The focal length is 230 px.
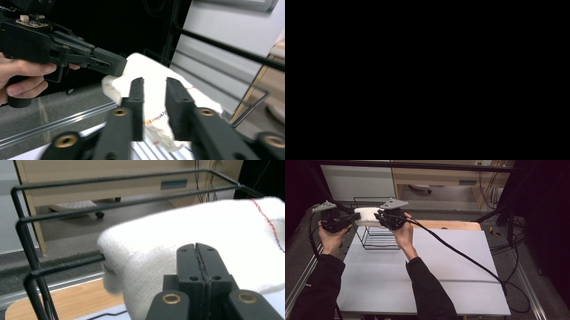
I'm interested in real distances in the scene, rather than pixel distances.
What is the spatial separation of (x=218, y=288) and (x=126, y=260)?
0.211 feet

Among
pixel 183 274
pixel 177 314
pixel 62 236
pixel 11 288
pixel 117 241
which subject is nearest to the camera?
pixel 177 314

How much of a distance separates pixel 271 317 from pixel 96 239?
5.383 feet

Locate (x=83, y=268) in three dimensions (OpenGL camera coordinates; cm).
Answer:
(-35.8, -17.4, -143.4)

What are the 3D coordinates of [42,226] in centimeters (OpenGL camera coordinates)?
(-72.5, 9.6, -174.8)

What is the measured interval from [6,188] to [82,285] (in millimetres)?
945

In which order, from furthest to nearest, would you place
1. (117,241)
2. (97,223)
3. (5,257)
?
(97,223)
(5,257)
(117,241)

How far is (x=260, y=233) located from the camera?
5.87 inches

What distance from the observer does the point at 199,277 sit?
3.08 inches

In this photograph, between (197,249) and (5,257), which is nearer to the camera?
(197,249)

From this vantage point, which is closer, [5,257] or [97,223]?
[5,257]

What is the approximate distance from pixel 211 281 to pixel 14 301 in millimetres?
1324

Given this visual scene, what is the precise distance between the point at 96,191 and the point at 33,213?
0.36 metres

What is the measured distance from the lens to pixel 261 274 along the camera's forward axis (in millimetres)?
139

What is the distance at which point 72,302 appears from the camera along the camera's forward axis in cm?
44.3

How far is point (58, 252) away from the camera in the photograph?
150.9 centimetres

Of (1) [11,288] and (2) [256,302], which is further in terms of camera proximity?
(1) [11,288]

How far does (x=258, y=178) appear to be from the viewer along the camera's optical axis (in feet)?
4.52

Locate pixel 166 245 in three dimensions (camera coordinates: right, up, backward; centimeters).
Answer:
(1.3, -0.3, -12.2)

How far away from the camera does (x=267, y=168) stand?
1338 millimetres

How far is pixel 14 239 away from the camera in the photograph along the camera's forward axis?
1.33 meters

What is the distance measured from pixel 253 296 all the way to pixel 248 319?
0.01 metres

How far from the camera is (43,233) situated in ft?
5.53
